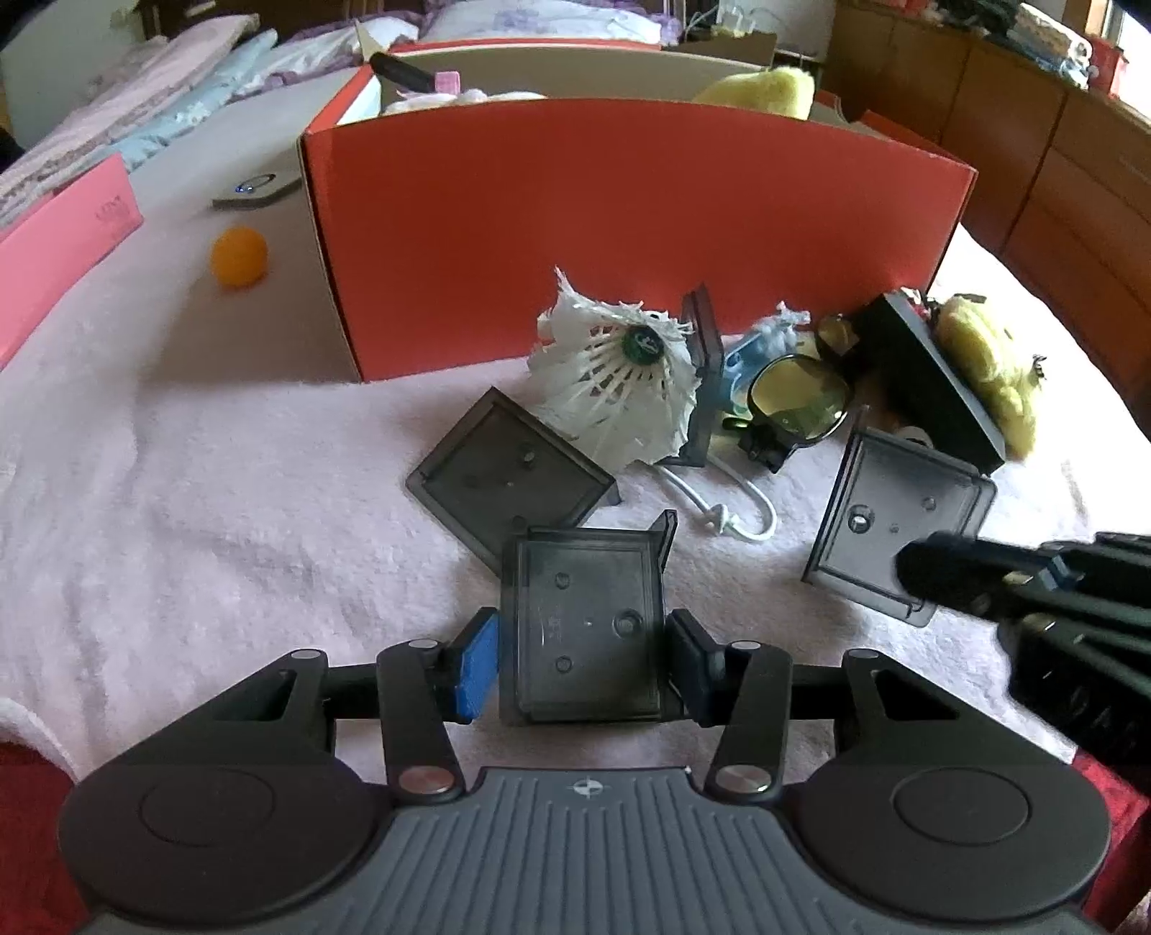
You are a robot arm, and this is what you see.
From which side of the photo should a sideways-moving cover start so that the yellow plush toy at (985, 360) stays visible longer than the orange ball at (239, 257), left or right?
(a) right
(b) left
b

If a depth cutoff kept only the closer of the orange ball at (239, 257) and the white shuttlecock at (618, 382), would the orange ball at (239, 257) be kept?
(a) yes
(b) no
b

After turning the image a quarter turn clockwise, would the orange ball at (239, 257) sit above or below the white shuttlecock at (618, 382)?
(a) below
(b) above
b

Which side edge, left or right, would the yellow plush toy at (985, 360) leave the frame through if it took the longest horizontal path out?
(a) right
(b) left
b

